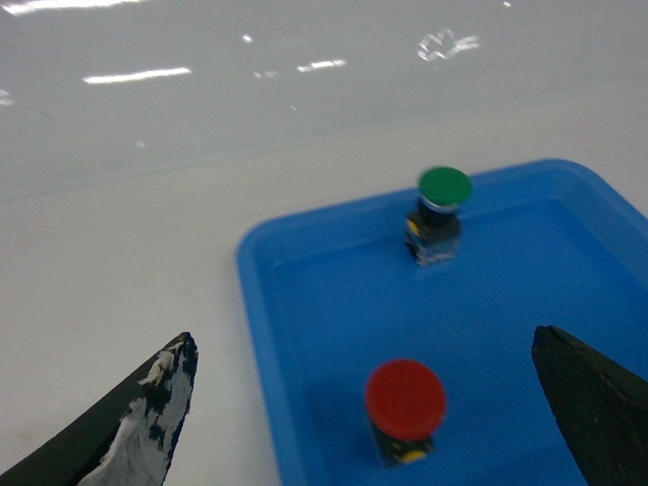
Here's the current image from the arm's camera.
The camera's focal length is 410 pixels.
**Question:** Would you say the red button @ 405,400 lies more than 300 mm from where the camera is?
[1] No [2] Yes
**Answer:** [1]

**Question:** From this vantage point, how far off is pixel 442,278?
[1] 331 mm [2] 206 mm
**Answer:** [1]

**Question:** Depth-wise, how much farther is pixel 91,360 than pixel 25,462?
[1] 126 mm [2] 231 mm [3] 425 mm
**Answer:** [2]

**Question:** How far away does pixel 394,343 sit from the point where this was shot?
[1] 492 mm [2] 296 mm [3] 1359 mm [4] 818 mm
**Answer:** [2]

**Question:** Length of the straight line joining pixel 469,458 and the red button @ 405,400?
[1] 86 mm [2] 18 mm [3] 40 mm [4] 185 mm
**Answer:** [1]

